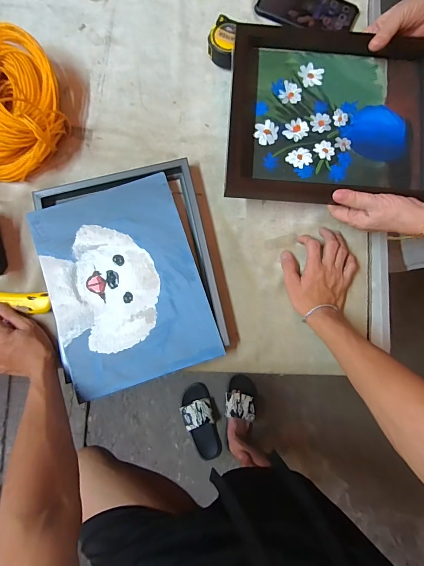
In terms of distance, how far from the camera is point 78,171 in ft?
1.77

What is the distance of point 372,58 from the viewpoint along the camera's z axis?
49.7cm

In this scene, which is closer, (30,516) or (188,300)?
(30,516)

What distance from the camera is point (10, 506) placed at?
11.43 inches

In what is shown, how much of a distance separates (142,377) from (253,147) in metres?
0.38

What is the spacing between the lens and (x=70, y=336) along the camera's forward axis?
0.48m

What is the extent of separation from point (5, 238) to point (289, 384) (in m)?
1.09

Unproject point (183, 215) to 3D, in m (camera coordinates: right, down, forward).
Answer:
(-0.049, -0.116, 0.536)

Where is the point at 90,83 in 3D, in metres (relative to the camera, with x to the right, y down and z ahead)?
(-0.213, -0.349, 0.542)

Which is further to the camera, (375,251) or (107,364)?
(375,251)

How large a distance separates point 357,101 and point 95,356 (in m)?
0.56

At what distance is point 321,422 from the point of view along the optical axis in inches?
48.52

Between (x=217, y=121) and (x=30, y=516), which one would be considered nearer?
(x=30, y=516)

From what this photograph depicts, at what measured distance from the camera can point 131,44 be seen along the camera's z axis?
1.793 feet

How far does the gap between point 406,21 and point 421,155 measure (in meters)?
0.19

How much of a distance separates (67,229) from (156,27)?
38.9cm

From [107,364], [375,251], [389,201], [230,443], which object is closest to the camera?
[389,201]

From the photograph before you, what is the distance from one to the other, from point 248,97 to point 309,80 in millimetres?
102

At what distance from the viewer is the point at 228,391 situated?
121.1 centimetres

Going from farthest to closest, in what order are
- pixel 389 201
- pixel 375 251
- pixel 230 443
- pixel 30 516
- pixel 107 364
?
1. pixel 230 443
2. pixel 375 251
3. pixel 107 364
4. pixel 389 201
5. pixel 30 516

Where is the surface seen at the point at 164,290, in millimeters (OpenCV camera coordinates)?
(-75, 11, 493)

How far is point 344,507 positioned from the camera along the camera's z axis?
1.22 meters

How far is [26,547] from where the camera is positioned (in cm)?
26.1
